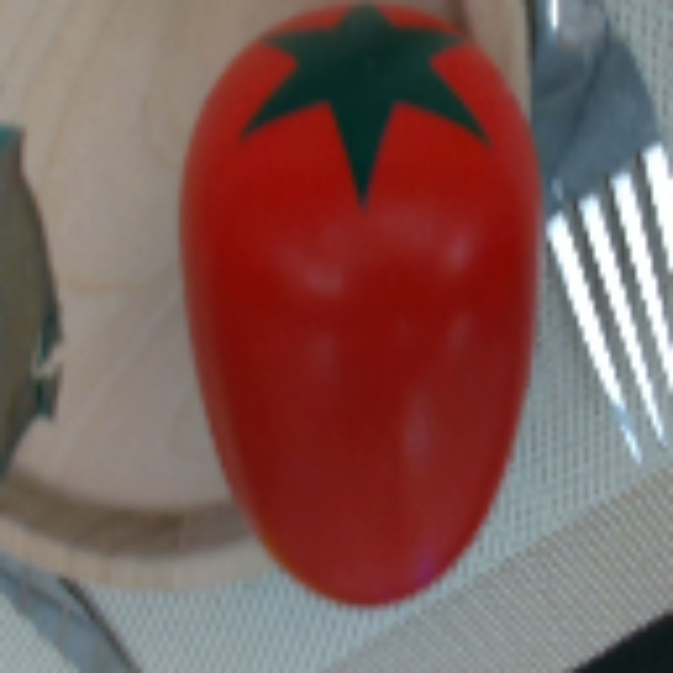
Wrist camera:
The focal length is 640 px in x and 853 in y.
Operator: whats closer to the camera the point at (575,218) or the point at (344,244)
Robot: point at (344,244)
Operator: Is it the red tomato at (354,302) or the round wooden plate at (107,528) that's closer to the camera?
Robot: red tomato
Operator: What's the depth of the point at (575,191) in this frame? (in cm)
Robot: 12.1
Operator: Please tell me whether the point at (444,617) or the point at (70,349) is farther from the camera.
Robot: point at (444,617)
Operator: Tell me the distance from the viewpoint to the point at (659,233). (in cm)
Robot: 12.4
Operator: Under 6 cm from the camera, the point at (134,202)?
Robot: Nope
Operator: Give me the direct distance from the red tomato at (354,302) to the round wooden plate at (107,528). (in cm)
Robot: 9.1
